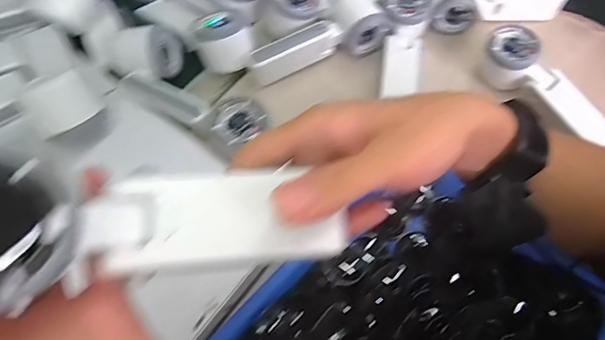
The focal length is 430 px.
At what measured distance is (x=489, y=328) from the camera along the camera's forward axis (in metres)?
0.342

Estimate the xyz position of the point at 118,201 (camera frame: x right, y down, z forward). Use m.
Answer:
(-0.075, 0.012, 0.190)

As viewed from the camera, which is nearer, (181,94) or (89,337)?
(89,337)

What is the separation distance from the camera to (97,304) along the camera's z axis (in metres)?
0.206

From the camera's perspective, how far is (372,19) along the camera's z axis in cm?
47.2

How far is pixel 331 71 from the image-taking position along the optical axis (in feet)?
1.632

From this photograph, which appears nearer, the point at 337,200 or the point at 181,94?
the point at 337,200

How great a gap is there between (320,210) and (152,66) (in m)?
0.356

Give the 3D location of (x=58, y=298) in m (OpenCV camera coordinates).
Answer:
(-0.106, 0.055, 0.209)

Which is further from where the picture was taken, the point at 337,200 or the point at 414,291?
the point at 414,291

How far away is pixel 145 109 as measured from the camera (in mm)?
461

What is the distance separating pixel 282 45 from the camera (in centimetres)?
47.0

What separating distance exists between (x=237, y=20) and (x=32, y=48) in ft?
0.702

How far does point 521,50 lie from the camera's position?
43.6 cm

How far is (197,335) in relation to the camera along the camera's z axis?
1.205ft

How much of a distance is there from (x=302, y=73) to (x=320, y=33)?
0.053 meters

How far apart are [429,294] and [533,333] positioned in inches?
3.39

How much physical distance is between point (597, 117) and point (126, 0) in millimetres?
577

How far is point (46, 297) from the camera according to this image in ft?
0.685

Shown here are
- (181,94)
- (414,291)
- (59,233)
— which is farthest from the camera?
(181,94)

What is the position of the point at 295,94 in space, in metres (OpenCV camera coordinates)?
(-0.007, -0.088, 0.492)

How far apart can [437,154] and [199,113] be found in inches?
11.57

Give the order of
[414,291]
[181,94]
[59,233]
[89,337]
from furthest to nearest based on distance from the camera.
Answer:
[181,94]
[414,291]
[89,337]
[59,233]
